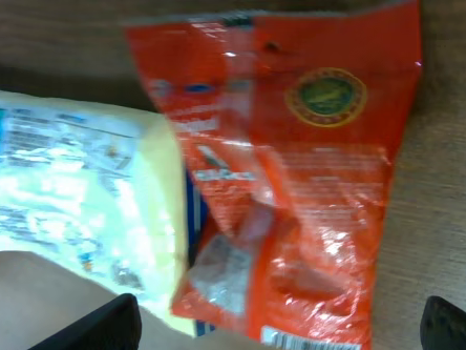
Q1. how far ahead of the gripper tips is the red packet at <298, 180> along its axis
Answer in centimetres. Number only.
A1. 4.3

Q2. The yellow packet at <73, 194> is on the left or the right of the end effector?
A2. left

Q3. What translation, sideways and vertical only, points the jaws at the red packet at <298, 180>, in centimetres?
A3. 0.7 right, then 2.2 up

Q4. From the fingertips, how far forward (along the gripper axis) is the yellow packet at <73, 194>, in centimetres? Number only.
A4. 10.6

